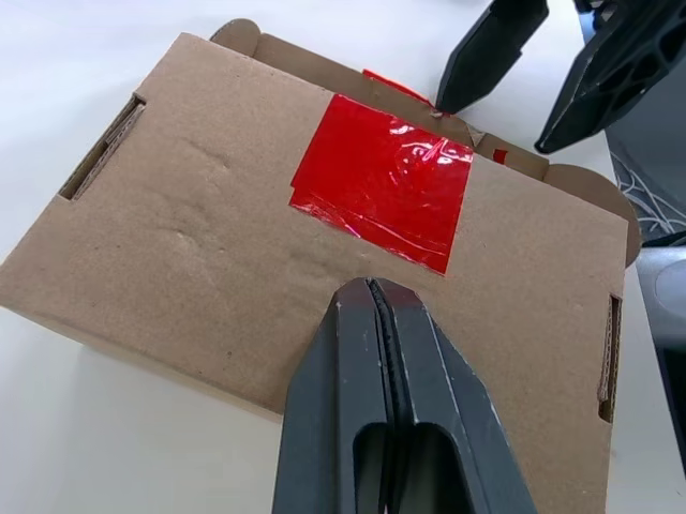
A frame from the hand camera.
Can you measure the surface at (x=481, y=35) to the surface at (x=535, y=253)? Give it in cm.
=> About 12.2 centimeters.
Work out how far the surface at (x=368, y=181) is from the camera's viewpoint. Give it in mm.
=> That's 117 millimeters.
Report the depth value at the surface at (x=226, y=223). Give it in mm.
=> Approximately 105 millimeters.
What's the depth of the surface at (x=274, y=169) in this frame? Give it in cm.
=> I'd say 11.3 centimeters.
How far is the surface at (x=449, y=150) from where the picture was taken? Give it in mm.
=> The surface at (x=449, y=150) sits about 128 millimeters away.
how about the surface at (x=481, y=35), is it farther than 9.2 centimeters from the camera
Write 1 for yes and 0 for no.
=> 1
